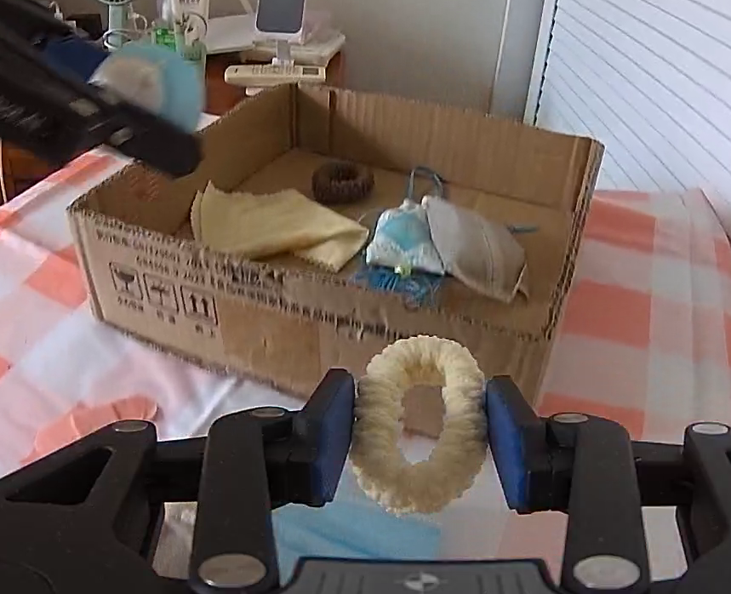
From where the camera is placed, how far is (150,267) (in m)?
0.308

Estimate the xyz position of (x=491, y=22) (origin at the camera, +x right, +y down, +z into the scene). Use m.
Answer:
(0.214, -0.475, 1.014)

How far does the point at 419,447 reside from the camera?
29.9cm

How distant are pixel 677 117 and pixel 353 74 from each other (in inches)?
25.35

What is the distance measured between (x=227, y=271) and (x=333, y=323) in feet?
0.180

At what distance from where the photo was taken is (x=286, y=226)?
1.312ft

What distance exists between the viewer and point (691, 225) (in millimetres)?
473

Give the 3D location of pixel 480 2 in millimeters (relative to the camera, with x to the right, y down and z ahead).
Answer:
(191, -503, 991)

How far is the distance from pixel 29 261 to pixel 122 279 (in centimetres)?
13.5

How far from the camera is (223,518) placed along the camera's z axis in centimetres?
7.1

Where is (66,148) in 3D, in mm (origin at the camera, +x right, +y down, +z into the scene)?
(-88, -41, 167)

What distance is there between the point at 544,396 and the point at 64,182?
1.344 ft

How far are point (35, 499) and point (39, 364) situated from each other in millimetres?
296

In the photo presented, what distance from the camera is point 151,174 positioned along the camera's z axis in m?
0.371

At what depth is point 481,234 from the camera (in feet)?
1.244

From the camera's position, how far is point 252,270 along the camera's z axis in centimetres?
28.0

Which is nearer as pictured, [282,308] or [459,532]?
[459,532]

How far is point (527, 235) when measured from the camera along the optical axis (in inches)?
17.16

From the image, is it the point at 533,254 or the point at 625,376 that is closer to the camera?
the point at 625,376

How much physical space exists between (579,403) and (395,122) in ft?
0.879

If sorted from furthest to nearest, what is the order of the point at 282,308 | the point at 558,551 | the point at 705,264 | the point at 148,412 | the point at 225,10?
the point at 225,10
the point at 705,264
the point at 148,412
the point at 282,308
the point at 558,551

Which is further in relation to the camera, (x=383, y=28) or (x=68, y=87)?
(x=383, y=28)

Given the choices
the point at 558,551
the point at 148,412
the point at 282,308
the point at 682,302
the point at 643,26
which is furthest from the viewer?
the point at 643,26
